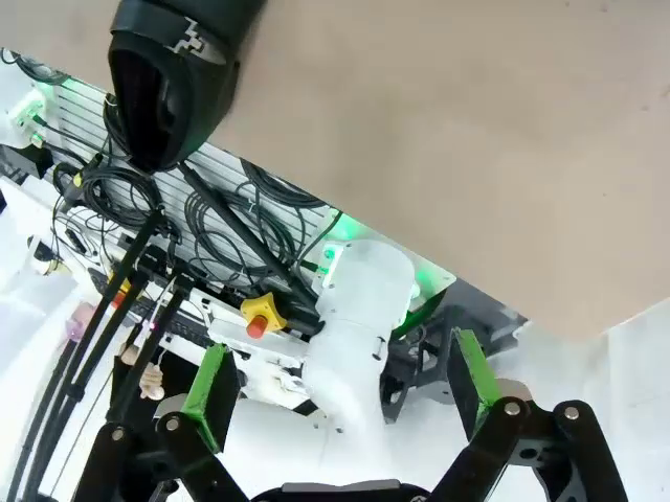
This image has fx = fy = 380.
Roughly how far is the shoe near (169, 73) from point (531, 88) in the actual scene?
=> I get 245mm.
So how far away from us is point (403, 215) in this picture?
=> The depth is 359mm.
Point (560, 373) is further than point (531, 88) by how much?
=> Around 1172mm deeper.
